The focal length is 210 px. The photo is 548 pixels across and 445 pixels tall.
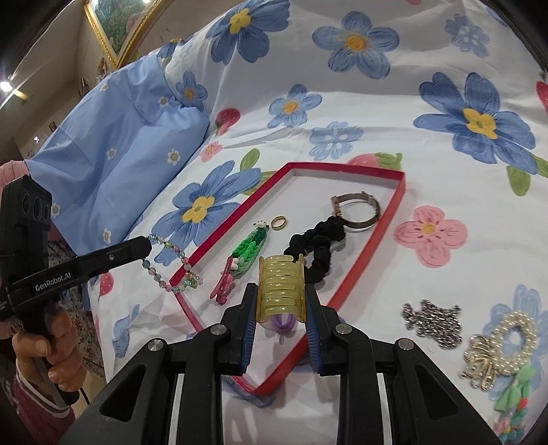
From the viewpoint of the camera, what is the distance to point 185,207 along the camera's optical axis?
1.459 feet

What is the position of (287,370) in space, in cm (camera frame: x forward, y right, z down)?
(14.6, 0.8, 11.0)

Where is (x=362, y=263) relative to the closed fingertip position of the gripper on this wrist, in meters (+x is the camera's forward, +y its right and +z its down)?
(0.054, 0.077, -0.010)

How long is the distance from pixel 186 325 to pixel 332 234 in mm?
209

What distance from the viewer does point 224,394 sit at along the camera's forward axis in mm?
131

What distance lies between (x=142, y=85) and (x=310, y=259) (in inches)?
34.81

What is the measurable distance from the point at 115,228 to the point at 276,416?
23.67 inches

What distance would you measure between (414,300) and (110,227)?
2.241 ft

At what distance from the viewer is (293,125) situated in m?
0.419

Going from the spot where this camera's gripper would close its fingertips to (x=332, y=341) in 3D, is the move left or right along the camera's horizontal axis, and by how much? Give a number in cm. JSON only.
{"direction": "right", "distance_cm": 2.1}

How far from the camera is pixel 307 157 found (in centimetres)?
38.3

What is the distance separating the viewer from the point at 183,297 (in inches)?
10.65

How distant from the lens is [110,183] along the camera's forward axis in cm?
48.7

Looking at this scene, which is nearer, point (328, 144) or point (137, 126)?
point (328, 144)

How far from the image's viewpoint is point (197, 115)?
0.592m

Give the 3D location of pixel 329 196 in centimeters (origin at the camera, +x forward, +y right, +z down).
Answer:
(28.8, 7.2, -5.3)

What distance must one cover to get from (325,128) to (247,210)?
0.763 feet

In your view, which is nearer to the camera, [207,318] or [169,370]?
[169,370]

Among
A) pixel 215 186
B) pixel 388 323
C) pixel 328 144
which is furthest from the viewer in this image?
pixel 215 186

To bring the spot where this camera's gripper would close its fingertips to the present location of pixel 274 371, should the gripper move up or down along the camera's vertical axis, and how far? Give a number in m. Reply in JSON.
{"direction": "down", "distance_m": 0.066}

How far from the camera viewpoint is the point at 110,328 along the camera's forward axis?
0.263 m

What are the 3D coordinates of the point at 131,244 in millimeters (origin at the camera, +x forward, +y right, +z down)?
(148, -125, 8)

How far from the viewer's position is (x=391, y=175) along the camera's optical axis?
9.31 inches

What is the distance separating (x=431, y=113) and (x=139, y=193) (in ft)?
2.457

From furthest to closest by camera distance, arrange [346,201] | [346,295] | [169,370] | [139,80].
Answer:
[139,80] → [346,201] → [346,295] → [169,370]

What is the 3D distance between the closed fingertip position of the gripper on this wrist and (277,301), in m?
0.021

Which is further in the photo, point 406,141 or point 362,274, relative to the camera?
point 406,141
